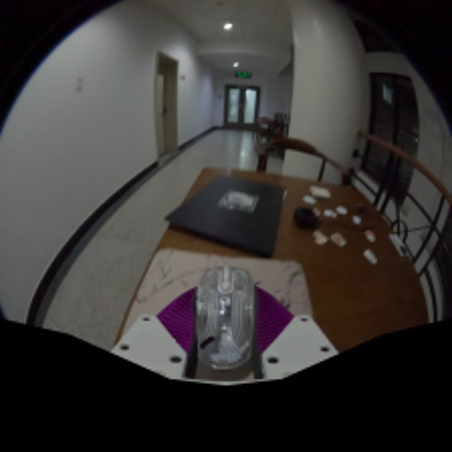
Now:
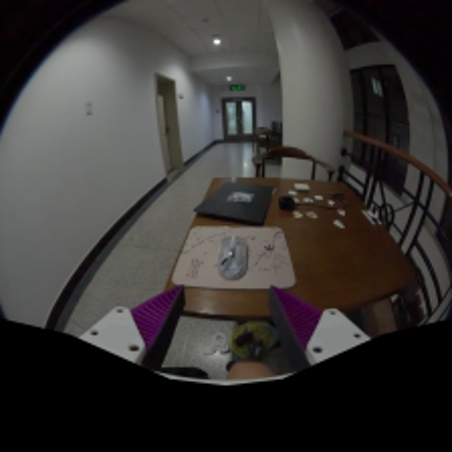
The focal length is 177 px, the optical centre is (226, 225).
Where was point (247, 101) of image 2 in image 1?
[251, 90]
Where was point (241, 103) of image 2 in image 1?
[245, 91]
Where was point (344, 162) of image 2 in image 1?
[354, 164]
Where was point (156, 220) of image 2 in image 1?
[140, 208]
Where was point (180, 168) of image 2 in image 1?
[174, 152]
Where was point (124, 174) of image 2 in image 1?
[110, 155]
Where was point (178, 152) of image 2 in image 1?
[174, 135]
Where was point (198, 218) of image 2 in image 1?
[171, 233]
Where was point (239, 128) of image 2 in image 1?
[240, 116]
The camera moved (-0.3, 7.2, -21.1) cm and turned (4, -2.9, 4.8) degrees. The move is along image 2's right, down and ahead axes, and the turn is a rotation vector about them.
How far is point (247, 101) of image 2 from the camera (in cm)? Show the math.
In image 1: (251, 90)
Lens distortion: too large to triangulate
Depth ~ 564.8 cm
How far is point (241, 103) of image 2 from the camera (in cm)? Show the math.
In image 1: (245, 91)
Lens distortion: too large to triangulate
Depth ~ 573.8 cm
